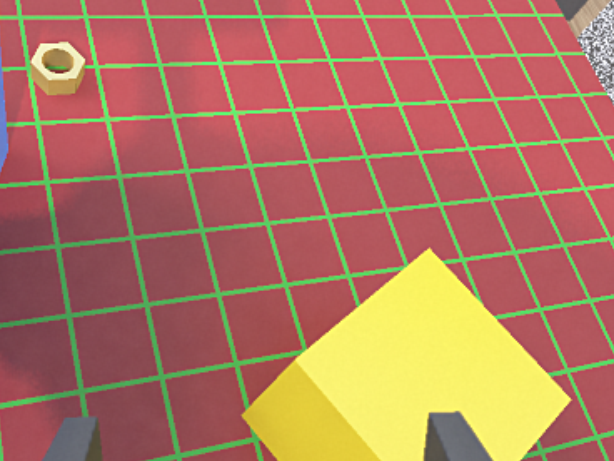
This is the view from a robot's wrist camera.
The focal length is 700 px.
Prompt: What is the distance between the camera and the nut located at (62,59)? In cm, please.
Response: ~19.7 centimetres

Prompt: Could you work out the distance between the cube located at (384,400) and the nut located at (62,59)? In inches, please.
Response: ~5.2 inches

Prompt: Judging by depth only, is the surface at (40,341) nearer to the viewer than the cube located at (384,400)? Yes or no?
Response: no

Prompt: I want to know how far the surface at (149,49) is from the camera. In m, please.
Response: ~0.213 metres

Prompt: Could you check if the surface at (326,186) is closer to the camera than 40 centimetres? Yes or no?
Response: yes

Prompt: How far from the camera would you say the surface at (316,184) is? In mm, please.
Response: ~209 millimetres

